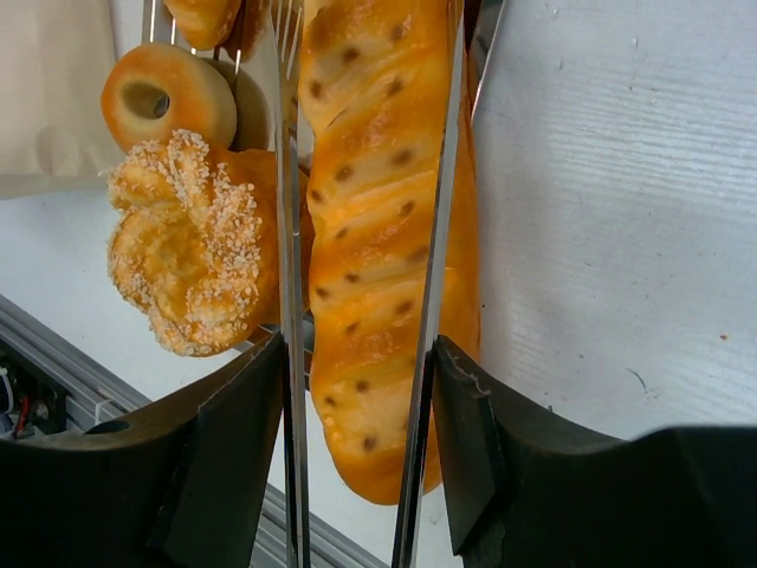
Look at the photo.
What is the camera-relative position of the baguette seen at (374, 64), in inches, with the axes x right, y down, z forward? (-0.1, -3.9, 7.9)
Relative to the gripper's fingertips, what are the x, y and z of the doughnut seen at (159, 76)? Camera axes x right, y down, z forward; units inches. (-5.2, -5.9, 5.4)
